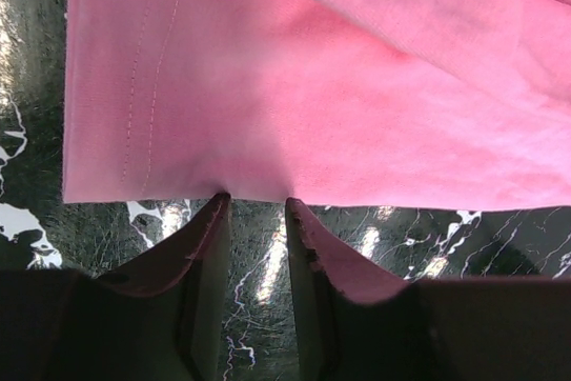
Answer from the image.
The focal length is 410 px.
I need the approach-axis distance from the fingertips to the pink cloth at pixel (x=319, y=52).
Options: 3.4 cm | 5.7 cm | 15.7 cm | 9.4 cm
3.4 cm

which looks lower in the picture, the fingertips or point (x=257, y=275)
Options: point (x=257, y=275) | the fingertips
point (x=257, y=275)

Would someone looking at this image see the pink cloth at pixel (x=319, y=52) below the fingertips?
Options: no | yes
no

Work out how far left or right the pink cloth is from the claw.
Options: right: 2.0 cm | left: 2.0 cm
right: 2.0 cm

